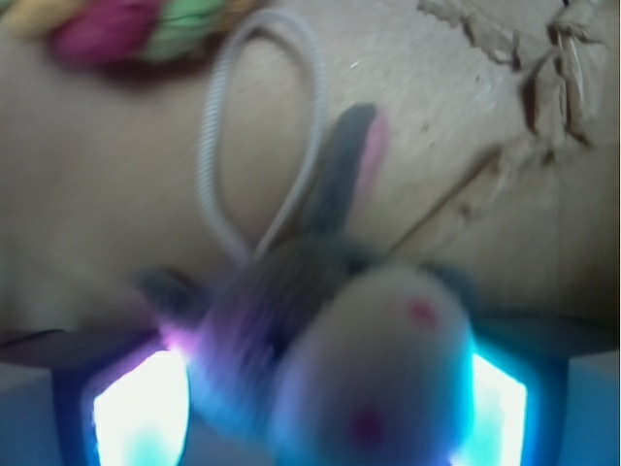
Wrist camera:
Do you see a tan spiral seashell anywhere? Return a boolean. False
What's the depth of the spot at pixel column 98, row 104 in this frame, in metres? 0.062 m
Report the depth value at the brown paper-lined floor seen at column 98, row 194. I need it in metres. 0.067 m
